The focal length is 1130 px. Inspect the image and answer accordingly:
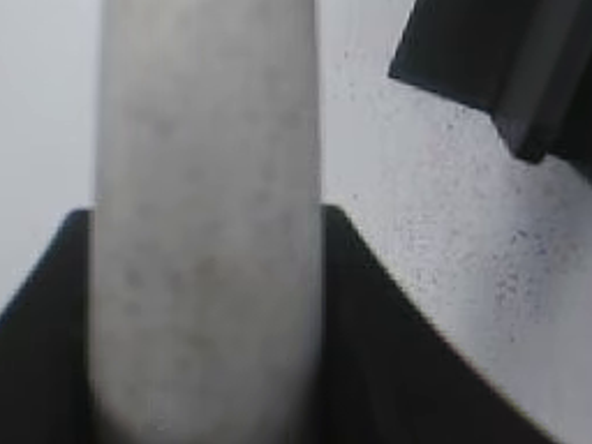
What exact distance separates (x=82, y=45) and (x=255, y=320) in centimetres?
26.4

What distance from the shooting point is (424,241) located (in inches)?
13.20

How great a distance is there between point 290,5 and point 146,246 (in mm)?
22

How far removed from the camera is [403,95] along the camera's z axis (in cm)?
32.9

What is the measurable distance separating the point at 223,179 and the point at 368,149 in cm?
24.8

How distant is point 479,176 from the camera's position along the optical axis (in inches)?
13.00

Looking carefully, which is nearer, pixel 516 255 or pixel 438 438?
pixel 438 438

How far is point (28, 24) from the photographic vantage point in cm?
34.1

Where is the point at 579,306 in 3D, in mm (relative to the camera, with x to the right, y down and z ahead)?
(79, 23, 332)

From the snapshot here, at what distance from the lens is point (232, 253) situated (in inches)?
3.48

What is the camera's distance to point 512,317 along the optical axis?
33.5cm

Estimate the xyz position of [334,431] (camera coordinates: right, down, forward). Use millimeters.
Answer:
(3, 16, 95)

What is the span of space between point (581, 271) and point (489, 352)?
3.5 cm

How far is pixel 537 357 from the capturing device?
33.6 cm

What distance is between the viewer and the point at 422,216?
334 millimetres

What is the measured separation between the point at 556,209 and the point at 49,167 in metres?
0.15

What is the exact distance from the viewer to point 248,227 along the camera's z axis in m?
0.09

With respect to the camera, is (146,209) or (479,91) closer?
(146,209)

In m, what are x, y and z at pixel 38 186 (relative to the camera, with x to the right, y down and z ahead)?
(-0.080, -0.011, 0.349)

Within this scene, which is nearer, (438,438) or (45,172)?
(438,438)

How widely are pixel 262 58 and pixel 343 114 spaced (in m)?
0.25
